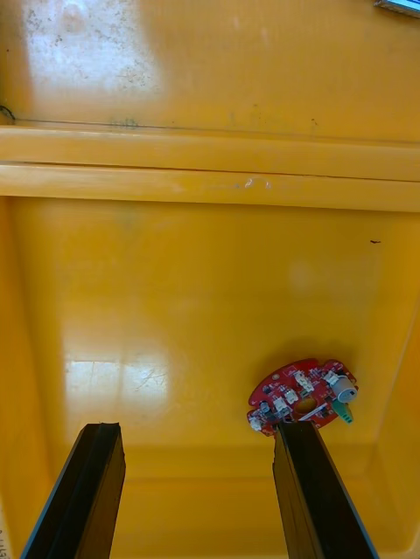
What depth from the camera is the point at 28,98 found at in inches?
8.06

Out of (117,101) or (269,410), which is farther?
(269,410)

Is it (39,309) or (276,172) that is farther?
(39,309)

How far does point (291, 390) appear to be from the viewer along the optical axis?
274 mm

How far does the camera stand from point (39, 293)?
25.0 cm

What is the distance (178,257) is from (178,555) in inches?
9.61

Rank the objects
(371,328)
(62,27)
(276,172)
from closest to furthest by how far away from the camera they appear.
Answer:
1. (276,172)
2. (62,27)
3. (371,328)

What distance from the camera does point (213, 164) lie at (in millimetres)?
162

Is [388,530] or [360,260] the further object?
[388,530]

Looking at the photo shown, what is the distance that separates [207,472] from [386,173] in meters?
0.30

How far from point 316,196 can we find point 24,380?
0.24 meters

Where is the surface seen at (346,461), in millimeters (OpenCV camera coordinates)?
(139, 183, 326)

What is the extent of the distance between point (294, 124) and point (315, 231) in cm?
7.3

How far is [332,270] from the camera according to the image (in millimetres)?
254

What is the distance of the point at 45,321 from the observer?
0.26m

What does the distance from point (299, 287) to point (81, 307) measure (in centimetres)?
16.3

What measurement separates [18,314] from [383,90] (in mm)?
287

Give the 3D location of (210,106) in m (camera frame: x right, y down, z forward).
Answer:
(0.005, -0.102, 0.211)

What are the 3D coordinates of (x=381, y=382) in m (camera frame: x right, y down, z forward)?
(0.155, 0.096, 0.294)

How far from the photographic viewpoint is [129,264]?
24.5 centimetres

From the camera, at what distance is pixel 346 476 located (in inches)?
13.10

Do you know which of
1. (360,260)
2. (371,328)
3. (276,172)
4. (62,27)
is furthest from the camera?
(371,328)

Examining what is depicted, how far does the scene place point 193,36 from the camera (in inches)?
7.79
